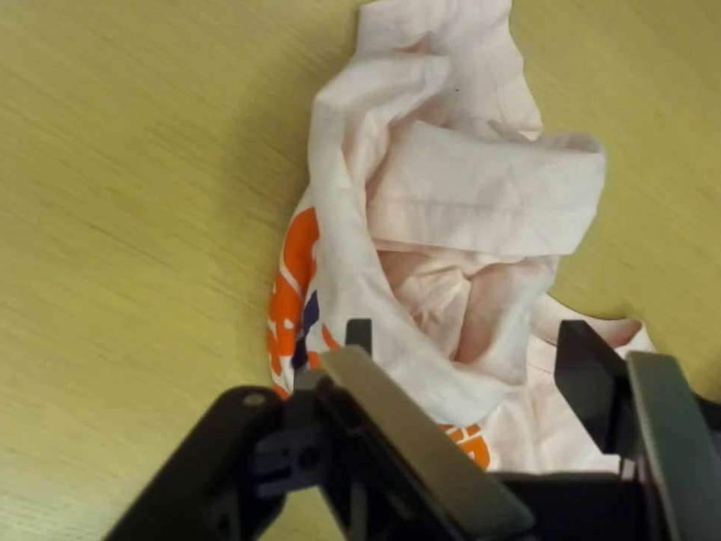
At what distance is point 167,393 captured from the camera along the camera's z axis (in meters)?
0.288

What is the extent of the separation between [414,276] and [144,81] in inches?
6.22

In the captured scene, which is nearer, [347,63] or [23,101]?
[23,101]

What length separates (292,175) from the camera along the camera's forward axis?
0.931 ft

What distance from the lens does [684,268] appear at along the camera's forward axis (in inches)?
14.29

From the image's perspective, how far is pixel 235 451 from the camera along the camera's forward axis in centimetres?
9.4

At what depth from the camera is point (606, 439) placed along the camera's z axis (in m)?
0.137

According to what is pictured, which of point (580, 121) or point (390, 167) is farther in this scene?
point (580, 121)

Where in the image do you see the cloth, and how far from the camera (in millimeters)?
(485,194), 262 millimeters

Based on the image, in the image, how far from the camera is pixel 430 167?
259 mm

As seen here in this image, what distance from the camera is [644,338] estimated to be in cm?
36.0

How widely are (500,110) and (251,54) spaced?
0.135 metres

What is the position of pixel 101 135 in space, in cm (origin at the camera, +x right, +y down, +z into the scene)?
(-12.0, -6.3, 25.8)

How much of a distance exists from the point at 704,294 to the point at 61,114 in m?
0.398

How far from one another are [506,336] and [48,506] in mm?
248

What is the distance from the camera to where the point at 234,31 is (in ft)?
0.868

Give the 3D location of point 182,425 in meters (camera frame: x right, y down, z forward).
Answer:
(-0.094, 0.082, 0.293)

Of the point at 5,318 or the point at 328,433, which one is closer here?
the point at 328,433
